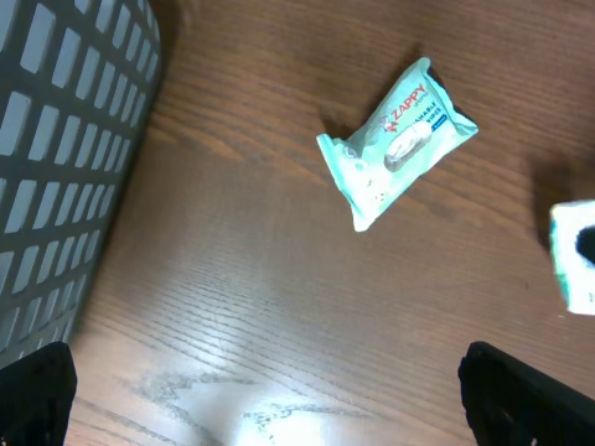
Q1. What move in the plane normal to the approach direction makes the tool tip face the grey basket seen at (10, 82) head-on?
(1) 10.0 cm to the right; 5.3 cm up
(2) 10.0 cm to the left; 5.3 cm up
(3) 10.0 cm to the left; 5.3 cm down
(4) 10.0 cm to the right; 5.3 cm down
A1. 2

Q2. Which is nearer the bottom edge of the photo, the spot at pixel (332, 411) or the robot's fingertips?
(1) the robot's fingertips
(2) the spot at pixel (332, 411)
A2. 2

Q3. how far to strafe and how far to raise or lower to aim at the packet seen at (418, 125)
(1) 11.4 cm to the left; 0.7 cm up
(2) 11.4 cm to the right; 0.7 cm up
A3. 2

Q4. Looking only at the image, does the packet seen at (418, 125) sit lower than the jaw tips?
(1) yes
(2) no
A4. 2

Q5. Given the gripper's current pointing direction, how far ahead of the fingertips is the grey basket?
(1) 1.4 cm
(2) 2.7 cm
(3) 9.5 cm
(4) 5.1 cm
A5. 3

